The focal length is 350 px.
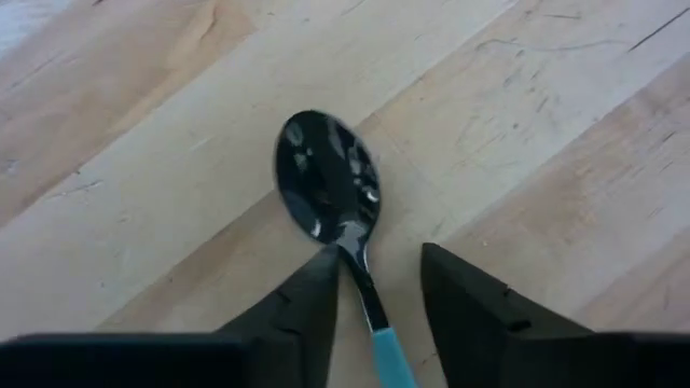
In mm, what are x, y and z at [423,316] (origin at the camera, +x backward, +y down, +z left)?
(-106, 36, -23)

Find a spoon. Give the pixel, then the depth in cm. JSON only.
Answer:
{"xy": [328, 189], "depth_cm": 9.9}

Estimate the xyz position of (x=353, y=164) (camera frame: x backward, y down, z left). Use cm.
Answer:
(-9.9, -0.9, -0.1)

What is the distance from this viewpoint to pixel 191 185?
106 millimetres

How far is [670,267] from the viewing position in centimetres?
10.5

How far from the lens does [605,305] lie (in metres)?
0.105

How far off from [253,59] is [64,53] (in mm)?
59

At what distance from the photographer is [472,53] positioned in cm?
10.6

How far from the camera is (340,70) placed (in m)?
0.106

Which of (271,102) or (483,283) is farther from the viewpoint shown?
(271,102)

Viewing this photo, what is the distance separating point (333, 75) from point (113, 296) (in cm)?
9.6

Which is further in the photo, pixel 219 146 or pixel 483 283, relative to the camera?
pixel 219 146

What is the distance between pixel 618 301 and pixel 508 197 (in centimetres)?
4.6

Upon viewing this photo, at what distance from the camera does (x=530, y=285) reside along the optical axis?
0.106 m

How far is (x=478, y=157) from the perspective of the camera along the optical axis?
0.347ft

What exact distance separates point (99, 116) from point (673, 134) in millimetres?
175

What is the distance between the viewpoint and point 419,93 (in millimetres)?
106
